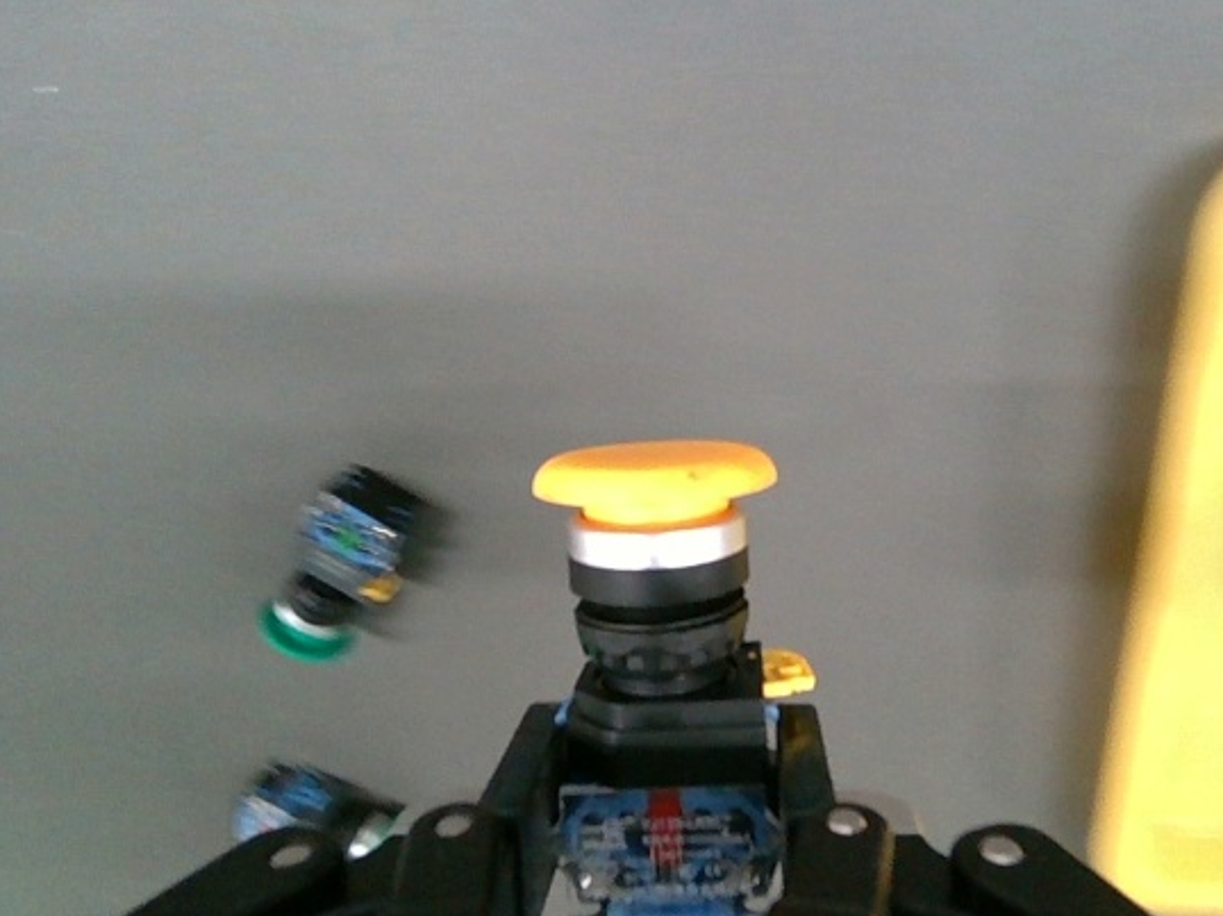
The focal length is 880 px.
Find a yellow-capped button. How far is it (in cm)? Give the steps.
Pixel: (642, 485)
Endpoints: (532, 489), (775, 479)
Apparent span = sqrt((775 - 532)**2 + (489 - 479)**2) = 243 px
Real span ~ 4.0 cm
Distance = focal length * real span / apparent span = 880 * 4.0 / 243 = 14.5 cm
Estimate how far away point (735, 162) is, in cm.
30.9
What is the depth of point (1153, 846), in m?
0.396
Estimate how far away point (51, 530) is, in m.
0.392
